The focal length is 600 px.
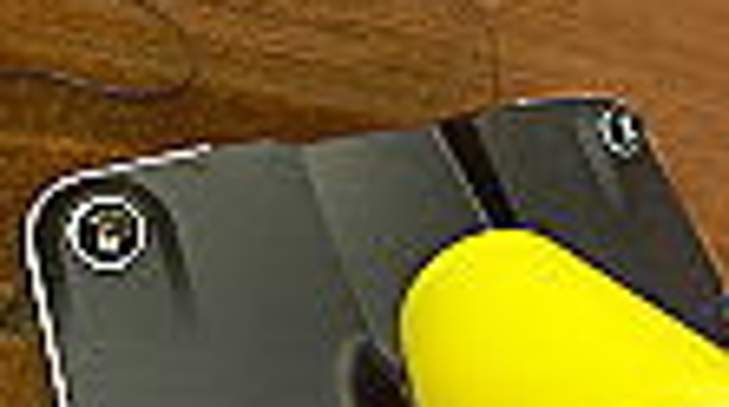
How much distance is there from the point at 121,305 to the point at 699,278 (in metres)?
0.584

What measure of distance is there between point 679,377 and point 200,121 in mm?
755

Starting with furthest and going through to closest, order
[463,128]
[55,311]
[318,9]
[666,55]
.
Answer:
1. [666,55]
2. [318,9]
3. [463,128]
4. [55,311]

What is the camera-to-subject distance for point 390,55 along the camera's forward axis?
3.109 ft

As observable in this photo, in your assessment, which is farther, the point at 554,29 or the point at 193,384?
the point at 554,29

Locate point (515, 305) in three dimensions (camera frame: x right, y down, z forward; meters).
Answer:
(0.035, 0.024, 0.139)

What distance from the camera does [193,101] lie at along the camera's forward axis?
796 mm

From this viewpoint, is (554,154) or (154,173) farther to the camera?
(554,154)

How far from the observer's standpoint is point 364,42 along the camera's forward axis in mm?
935

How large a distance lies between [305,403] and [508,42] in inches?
32.10

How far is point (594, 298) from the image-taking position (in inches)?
5.28

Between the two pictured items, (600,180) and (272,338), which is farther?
(600,180)

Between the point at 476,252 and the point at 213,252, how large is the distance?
318 millimetres

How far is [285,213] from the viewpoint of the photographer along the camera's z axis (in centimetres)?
48.5

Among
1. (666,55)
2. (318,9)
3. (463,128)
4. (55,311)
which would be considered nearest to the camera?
(55,311)

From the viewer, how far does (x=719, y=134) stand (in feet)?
4.041

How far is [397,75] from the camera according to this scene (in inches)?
37.13

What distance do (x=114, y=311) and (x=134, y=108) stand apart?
16.69 inches

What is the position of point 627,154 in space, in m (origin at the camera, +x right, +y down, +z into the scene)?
(0.289, -0.054, 0.671)

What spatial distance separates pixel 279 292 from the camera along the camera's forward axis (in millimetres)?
458

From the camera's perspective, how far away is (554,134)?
0.647 metres

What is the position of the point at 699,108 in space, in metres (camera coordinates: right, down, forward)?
(0.671, -0.190, 1.229)

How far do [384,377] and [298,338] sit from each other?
0.243 ft
